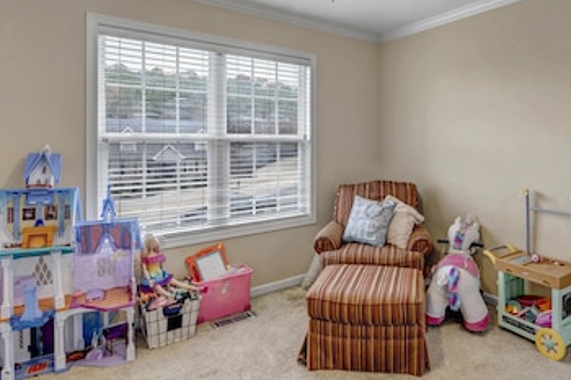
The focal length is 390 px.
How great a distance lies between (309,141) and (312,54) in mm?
832

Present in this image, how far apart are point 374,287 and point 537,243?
1.30 meters

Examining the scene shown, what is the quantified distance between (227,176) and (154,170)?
0.55m

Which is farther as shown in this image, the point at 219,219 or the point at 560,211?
the point at 219,219

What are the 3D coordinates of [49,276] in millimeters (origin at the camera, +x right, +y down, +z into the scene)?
(-1351, 482, 2880)

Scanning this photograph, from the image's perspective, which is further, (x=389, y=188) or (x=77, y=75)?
(x=389, y=188)

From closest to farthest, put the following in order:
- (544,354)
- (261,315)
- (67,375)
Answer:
(544,354) → (67,375) → (261,315)

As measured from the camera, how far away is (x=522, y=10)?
2.46m

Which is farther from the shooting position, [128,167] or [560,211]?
[128,167]

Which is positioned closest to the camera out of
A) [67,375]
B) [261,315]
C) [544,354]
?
[544,354]

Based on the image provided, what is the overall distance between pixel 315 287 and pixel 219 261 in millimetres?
1126

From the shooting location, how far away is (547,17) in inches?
90.6

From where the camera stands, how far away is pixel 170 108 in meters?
3.24

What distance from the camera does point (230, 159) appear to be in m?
3.53

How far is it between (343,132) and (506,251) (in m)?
1.91

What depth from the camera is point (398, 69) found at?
12.2 feet

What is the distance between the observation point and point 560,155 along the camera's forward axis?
235 centimetres

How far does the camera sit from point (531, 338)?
241 cm

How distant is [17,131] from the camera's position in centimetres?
280

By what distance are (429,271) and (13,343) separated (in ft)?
9.08

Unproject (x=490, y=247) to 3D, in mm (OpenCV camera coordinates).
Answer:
(1662, 471, 2958)

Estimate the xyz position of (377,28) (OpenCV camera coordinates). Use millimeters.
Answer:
(942, -1652, 3710)

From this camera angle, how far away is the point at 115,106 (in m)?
3.07
